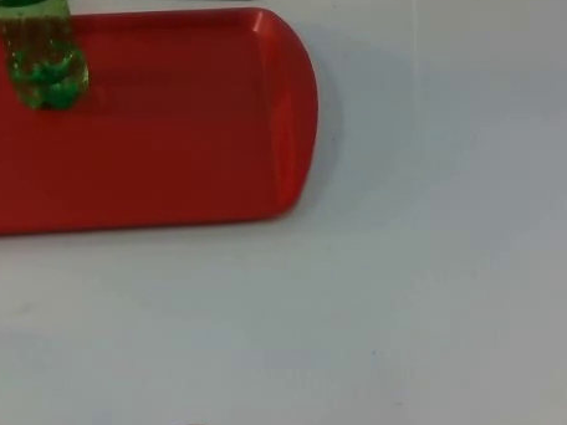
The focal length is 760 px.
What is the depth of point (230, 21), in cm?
67.7
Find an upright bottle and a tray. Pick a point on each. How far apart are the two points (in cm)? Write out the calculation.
Upright bottle: at (34, 39), depth ≈ 57.1 cm
Tray: at (164, 138), depth ≈ 59.0 cm
Difference across the image ≈ 11.8 cm
Depth difference = 59.0 - 57.1 = 1.9 cm
Total distance = √(difference across the image² + depth difference²) = √(11.8² + 1.9²) = 12.0 cm
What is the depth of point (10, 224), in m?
0.532
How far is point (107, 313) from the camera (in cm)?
48.6
